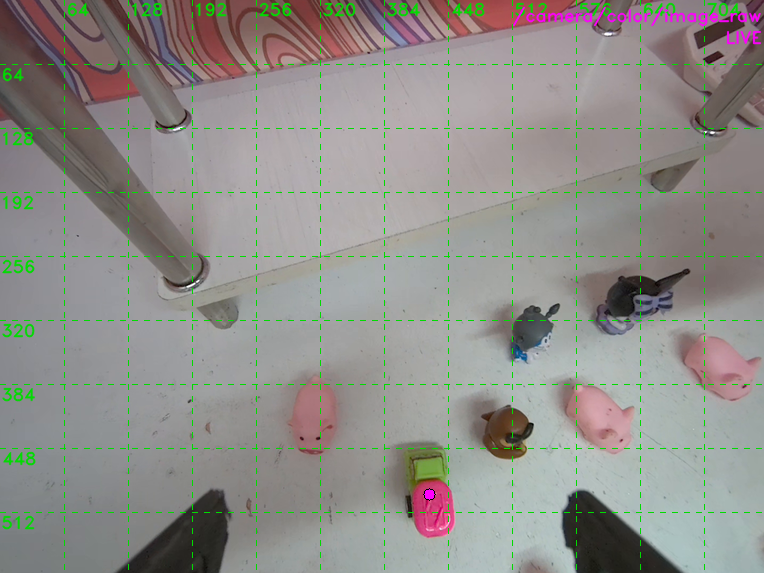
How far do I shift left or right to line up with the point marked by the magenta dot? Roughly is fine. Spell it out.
right two centimetres
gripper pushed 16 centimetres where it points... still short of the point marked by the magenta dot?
no
